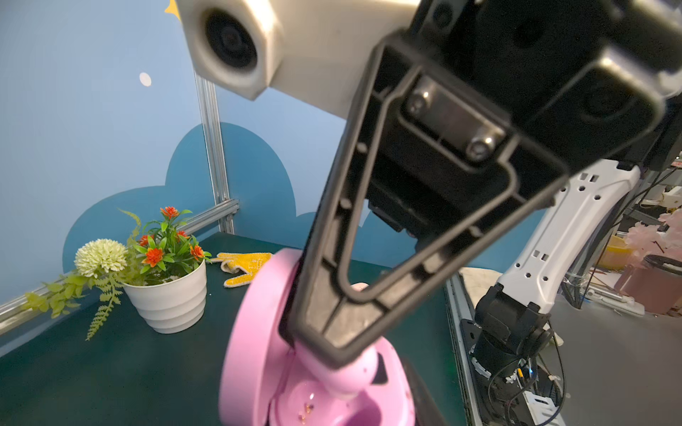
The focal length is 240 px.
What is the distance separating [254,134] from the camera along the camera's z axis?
69.2cm

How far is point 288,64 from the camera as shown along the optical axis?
96 mm

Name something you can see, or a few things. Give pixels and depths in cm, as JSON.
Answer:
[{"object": "case", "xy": [250, 350], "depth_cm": 6.0}]

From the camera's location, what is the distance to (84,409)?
0.329 m

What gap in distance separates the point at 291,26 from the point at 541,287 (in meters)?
0.408

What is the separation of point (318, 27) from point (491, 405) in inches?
18.80

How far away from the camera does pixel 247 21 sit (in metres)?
0.082

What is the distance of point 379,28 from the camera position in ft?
0.278

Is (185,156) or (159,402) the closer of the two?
(159,402)

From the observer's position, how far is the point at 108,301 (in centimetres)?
33.9

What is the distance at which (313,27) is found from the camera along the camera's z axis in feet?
0.284

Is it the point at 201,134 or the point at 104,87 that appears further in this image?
the point at 201,134

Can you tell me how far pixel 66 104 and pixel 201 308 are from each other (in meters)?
0.406

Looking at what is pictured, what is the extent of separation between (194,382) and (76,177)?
0.416 m

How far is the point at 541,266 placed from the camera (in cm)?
33.1

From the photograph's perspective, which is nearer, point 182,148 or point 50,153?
point 50,153

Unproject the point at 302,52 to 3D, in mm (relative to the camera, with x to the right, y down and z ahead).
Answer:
(-13, -67, 93)

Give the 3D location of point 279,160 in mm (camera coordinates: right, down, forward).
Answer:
(-167, -209, 706)
